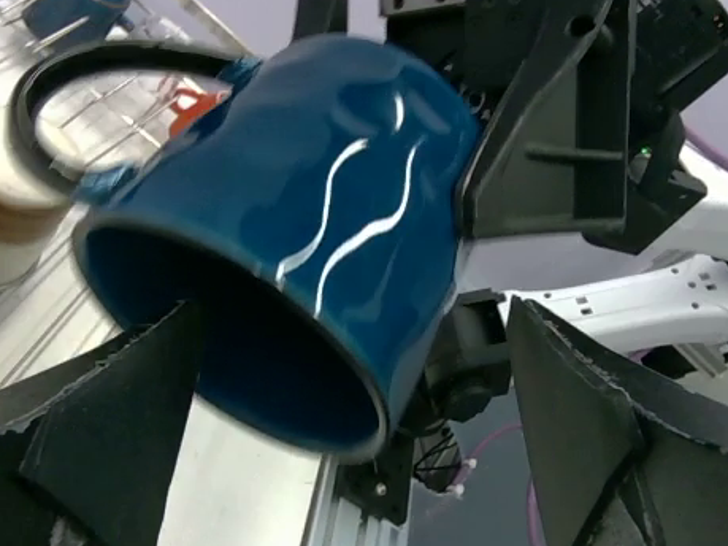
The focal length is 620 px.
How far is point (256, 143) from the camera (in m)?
0.13
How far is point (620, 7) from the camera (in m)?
0.19
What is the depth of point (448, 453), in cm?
58.8
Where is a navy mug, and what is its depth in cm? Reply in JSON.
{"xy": [295, 213], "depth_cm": 12.1}
